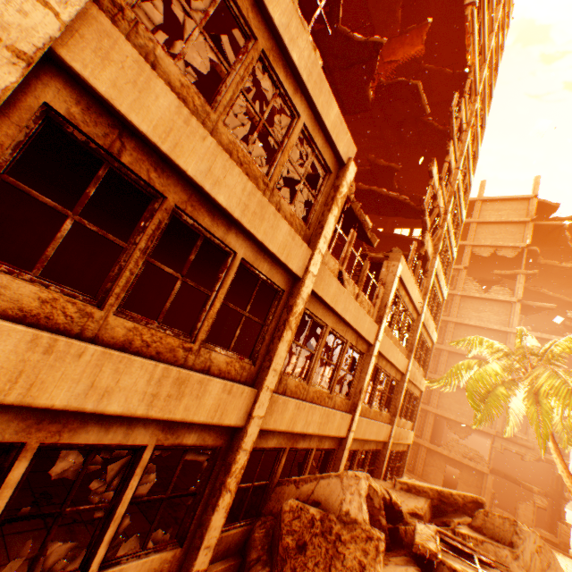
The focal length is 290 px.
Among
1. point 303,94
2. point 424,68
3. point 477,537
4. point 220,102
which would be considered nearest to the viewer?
point 220,102

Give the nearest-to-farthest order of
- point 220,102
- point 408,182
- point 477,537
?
point 220,102 → point 477,537 → point 408,182

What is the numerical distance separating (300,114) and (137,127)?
335 cm

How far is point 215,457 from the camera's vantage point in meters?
4.96

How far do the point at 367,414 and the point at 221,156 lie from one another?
996cm

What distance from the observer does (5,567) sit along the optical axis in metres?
3.70

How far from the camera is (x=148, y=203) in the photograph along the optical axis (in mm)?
5914

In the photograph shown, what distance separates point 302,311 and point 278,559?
427 centimetres

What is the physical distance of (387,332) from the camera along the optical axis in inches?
433

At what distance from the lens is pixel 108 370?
3254mm

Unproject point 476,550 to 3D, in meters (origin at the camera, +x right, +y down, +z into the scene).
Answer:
(4.22, 5.86, 6.32)

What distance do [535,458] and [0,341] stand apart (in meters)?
34.4

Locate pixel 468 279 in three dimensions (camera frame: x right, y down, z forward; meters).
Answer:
(19.85, -0.73, 31.06)

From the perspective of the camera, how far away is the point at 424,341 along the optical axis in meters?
16.5

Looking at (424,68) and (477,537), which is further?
(424,68)

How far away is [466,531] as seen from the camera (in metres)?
7.17

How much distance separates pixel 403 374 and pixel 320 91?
39.7 feet

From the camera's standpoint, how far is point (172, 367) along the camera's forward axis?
153 inches

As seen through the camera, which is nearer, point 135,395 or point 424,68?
point 135,395

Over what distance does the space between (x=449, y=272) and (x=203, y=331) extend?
19279 mm

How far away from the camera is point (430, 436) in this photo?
1071 inches

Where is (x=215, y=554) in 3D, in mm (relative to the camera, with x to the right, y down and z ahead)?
(-1274, 4879, 5195)

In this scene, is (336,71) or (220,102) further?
(336,71)
